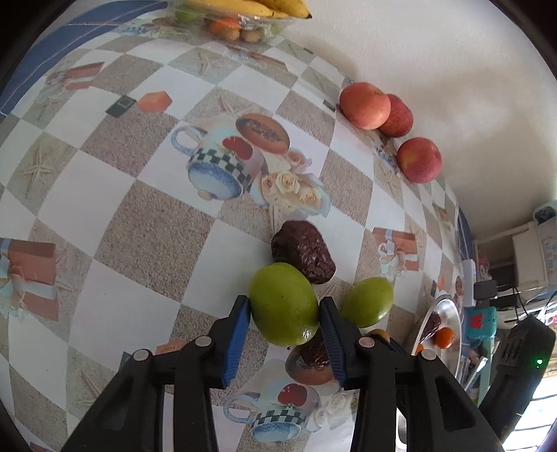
Measured point to point, the green fruit @ (x=284, y=308) and the point at (x=317, y=396) are 0.10 meters apart.
Of the two, the point at (x=317, y=396) and the green fruit @ (x=284, y=308), the one nearest the camera is the green fruit @ (x=284, y=308).
Of the point at (x=248, y=155) and the point at (x=321, y=126), the more remote from the camera is the point at (x=321, y=126).
The distance from the point at (x=217, y=275) to the point at (x=282, y=405) is 0.11 meters.
The actual distance between the point at (x=248, y=155) and the point at (x=281, y=239) is close to 0.08 meters.
Along the camera's viewing axis, the point at (x=282, y=405) is 0.13 meters out.
The point at (x=281, y=239) appears at a camera distance of 0.13 meters.
